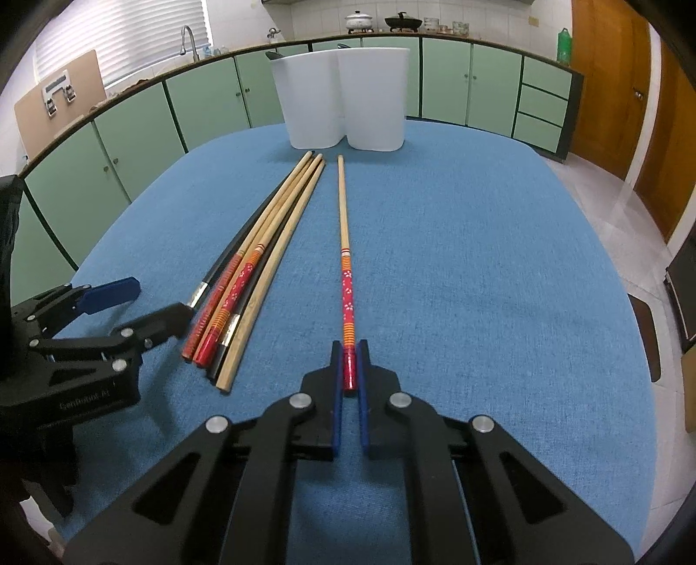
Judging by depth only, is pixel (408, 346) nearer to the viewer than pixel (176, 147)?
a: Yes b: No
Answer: a
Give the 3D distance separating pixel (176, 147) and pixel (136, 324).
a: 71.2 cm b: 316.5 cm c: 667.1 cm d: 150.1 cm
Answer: d
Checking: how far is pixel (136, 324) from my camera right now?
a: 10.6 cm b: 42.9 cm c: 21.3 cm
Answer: a
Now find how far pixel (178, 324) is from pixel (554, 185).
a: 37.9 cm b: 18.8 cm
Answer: a
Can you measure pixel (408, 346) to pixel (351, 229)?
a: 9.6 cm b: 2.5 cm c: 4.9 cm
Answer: a
